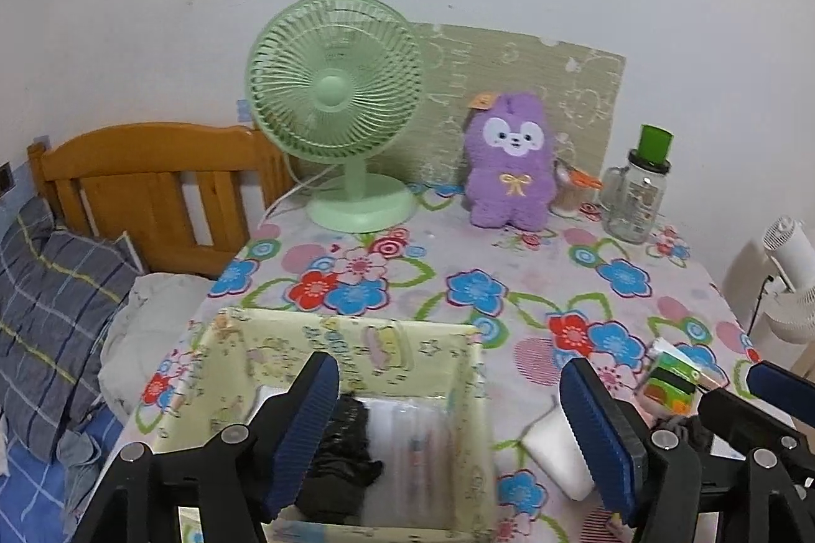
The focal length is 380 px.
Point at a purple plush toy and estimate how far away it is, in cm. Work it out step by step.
Pixel: (509, 142)
Edge pixels: (470, 163), (552, 161)
Size in pixels = sqrt((552 - 470)^2 + (163 - 161)^2) = 82 px
Actual size ≈ 12.7 cm
Distance from the camera = focal length * actual size / size in pixels = 380 * 12.7 / 82 = 58.9 cm
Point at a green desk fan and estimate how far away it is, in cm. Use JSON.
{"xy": [333, 74], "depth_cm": 36.7}
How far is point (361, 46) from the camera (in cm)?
35.9
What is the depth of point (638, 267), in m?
0.522
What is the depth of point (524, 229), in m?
0.572
